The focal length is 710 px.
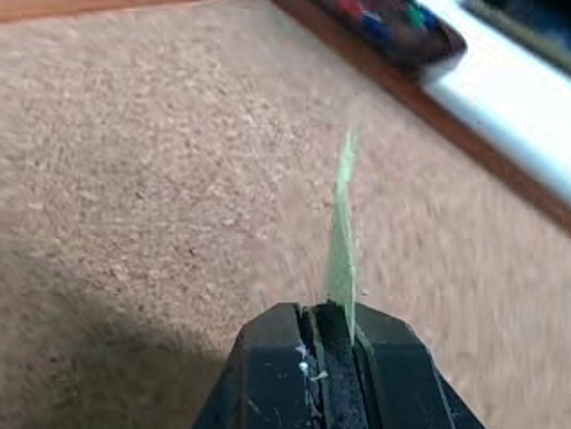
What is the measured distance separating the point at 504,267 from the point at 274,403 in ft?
0.613

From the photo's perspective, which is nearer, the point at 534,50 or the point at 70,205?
the point at 70,205

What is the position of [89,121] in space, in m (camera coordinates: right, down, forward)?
(-0.055, -0.026, 0.194)

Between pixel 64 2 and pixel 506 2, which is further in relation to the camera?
pixel 506 2

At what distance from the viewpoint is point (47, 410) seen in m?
0.121

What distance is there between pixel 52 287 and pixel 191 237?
1.66 inches

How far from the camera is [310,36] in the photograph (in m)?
0.314

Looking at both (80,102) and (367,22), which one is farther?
(367,22)

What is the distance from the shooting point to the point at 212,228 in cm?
18.2

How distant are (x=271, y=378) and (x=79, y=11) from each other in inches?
8.02

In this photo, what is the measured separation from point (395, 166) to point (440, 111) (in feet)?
0.198

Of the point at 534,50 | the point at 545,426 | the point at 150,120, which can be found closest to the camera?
the point at 545,426

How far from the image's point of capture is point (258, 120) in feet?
0.778

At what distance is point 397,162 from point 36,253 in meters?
0.150

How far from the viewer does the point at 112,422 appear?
0.125 meters

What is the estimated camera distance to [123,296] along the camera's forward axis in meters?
0.150

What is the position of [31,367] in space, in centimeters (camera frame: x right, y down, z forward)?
(-4.8, 2.9, 12.6)

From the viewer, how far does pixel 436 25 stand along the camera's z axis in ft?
1.221

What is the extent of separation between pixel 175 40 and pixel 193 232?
103 mm

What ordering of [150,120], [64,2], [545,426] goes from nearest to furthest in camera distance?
[545,426], [150,120], [64,2]

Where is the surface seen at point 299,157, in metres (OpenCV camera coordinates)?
(0.004, -0.018, 0.231)

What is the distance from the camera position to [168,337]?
14.7 centimetres

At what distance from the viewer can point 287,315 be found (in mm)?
84
